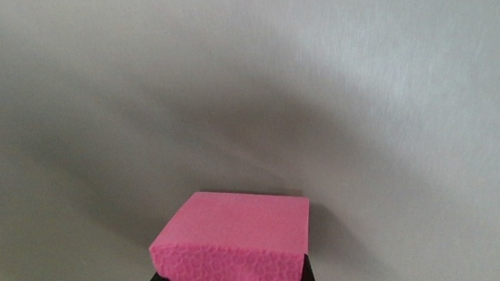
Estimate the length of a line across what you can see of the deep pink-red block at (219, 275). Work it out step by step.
True span: about 5.3 cm
Endpoints: (162, 275), (300, 275)
Span in pixels = 300 - 162 = 138 px
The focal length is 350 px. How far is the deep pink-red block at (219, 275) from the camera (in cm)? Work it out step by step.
Distance = focal length * true span / span in pixels = 350 * 5.3 / 138 = 13.4 cm
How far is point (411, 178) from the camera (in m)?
0.177
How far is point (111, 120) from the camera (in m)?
0.198
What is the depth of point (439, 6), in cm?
16.1
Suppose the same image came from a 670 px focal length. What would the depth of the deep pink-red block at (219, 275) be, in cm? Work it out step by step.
Distance = focal length * true span / span in pixels = 670 * 5.3 / 138 = 25.7 cm
